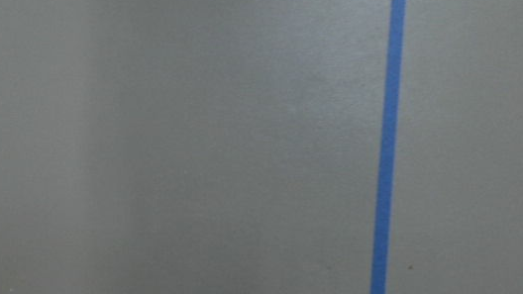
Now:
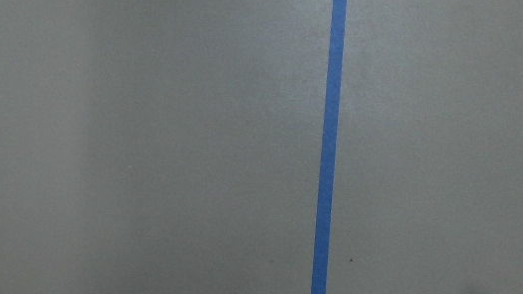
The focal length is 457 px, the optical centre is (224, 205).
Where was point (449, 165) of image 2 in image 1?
[511, 172]
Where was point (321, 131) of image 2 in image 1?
[379, 136]
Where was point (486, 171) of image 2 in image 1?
out of view
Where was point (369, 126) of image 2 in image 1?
[429, 131]
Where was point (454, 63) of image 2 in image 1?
[516, 68]
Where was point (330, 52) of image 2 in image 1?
[388, 56]
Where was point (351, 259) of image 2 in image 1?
[410, 266]
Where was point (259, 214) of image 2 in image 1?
[316, 220]
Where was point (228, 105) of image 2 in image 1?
[284, 109]
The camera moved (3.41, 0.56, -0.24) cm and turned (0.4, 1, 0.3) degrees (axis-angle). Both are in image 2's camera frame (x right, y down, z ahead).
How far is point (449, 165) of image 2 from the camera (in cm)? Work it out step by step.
Match in image 1: (511, 172)
Lens distortion: small
Corrected for the turn = (511, 172) rotated by (-0.4, -1, -0.3) degrees = (500, 174)
Shift in x = 500 - 449 = 51 px
Pixels from centre = 500 - 224 = 276 px
Depth = (focal length * move right - pixels from centre * move ahead) / shift = (457 * 3.41 - 276 * (-0.24)) / 51 = (1558.37 - (-66.24)) / 51 = 1624.61 / 51 = 31.9 cm
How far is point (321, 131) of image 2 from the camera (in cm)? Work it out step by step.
Match in image 1: (379, 136)
Lens distortion: small
Corrected for the turn = (379, 136) rotated by (-0.4, -1, -0.3) degrees = (370, 139)
Shift in x = 370 - 321 = 49 px
Pixels from centre = 370 - 224 = 146 px
Depth = (focal length * move right - pixels from centre * move ahead) / shift = (457 * 3.41 - 146 * (-0.24)) / 49 = (1558.37 - (-35.04)) / 49 = 1593.41 / 49 = 32.5 cm
